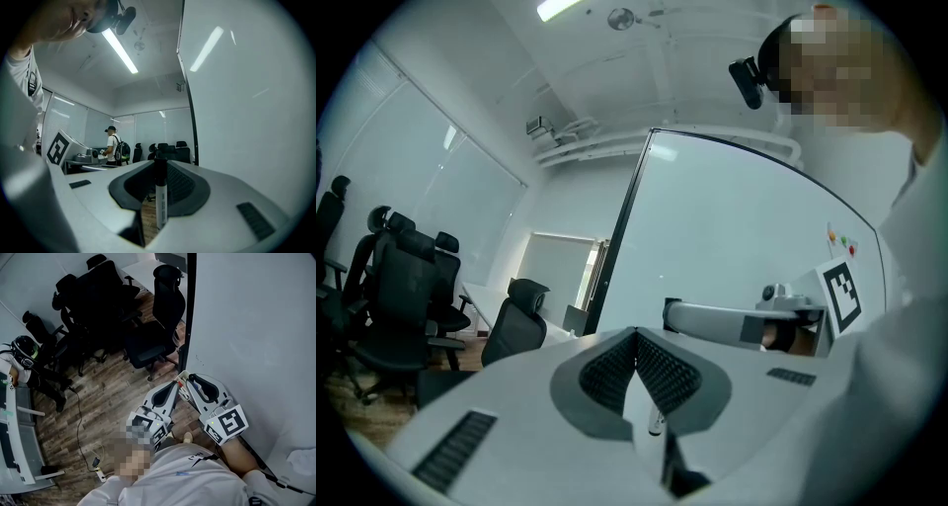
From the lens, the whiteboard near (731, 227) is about 25.4 cm away.
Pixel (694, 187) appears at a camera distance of 28.7 cm.
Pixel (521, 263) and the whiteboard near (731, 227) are 246.4 cm apart.
